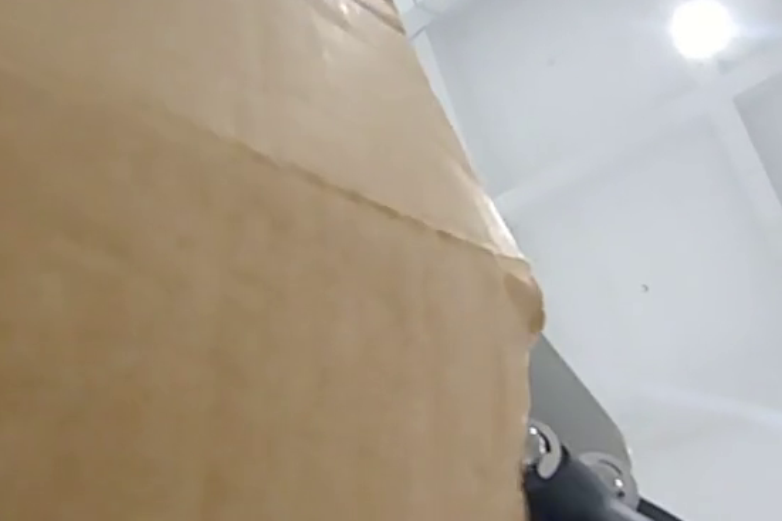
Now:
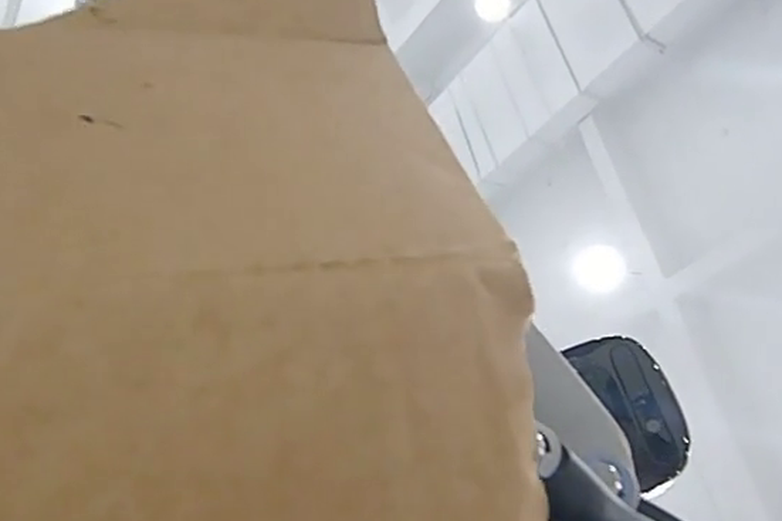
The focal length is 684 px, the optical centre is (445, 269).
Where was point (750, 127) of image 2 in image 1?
[575, 59]
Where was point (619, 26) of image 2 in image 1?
out of view
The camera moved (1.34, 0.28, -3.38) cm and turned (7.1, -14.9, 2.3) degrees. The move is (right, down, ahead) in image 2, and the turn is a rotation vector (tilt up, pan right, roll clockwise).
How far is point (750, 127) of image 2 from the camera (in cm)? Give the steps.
Same point in image 1: (575, 59)
Lens distortion: small
Corrected for the turn = (575, 59) rotated by (-7.1, 14.9, -2.3) degrees = (758, 126)
Shift in x = 758 − 750 = 8 px, too small to triangulate
Depth ≈ 417.0 cm
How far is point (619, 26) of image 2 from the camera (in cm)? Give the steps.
Same point in image 1: out of view, so can't triangulate
Depth ≈ 494.5 cm
